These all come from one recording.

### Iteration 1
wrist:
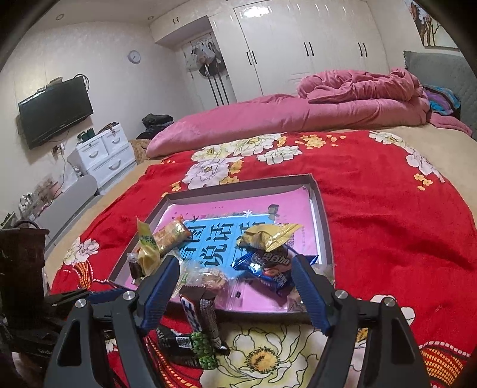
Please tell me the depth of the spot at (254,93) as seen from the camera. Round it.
222 cm.
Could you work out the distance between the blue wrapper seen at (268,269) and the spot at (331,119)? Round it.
59 cm.

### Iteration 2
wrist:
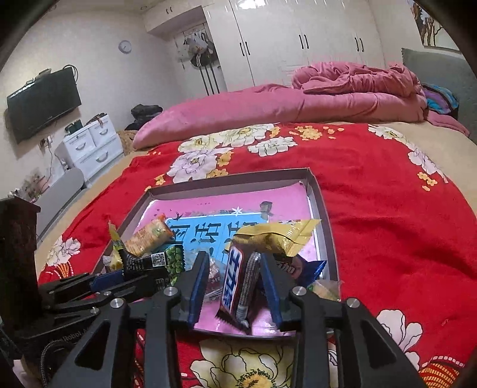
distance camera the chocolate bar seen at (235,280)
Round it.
14 cm.
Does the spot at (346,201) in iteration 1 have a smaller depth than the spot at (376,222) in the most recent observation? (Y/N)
N.
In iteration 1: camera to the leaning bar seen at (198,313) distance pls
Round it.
14 cm.
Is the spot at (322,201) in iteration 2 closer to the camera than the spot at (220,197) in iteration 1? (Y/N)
Y.
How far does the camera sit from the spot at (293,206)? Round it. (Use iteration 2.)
24 cm.
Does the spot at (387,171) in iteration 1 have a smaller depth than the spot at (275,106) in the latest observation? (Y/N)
Y.
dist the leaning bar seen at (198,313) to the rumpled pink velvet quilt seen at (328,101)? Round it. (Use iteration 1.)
73 cm.
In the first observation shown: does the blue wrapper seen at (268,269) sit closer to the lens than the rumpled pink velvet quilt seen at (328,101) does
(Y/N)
Y.
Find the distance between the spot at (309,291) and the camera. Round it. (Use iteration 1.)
8 cm.
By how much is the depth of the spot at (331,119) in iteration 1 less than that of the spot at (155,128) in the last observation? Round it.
17 cm.
